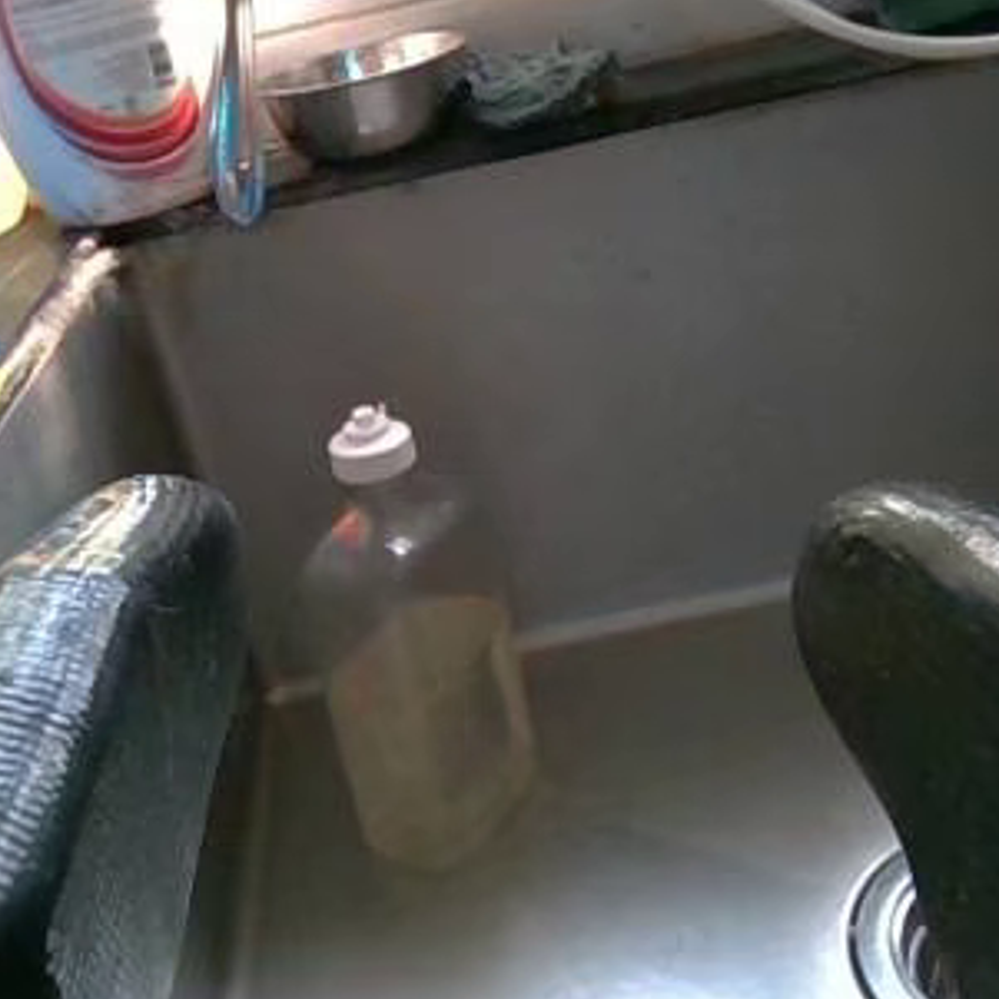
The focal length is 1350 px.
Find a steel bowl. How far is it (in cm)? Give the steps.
Location: (360, 101)
Opposite edges: (277, 123), (460, 77)
Apparent size = sqrt((460 - 277)^2 + (123 - 77)^2) = 189 px
Physical size: about 7.2 cm
Depth = focal length * physical size / apparent size = 1350 * 7.2 / 189 = 51.4 cm
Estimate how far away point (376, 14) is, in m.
0.546
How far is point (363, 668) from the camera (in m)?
0.468
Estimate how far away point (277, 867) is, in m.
0.514
